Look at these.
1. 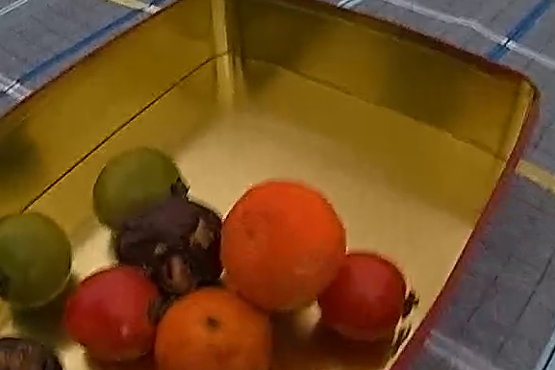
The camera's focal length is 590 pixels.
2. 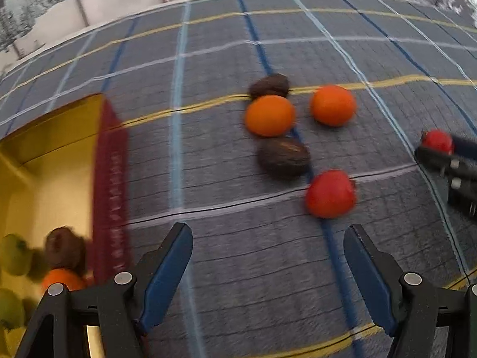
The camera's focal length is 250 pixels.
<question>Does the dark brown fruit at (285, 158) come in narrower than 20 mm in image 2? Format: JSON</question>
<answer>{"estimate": false}</answer>
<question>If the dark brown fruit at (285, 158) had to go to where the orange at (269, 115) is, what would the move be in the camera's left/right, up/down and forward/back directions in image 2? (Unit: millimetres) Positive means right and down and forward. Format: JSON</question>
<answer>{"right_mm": -11, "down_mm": -33, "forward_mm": 24}</answer>
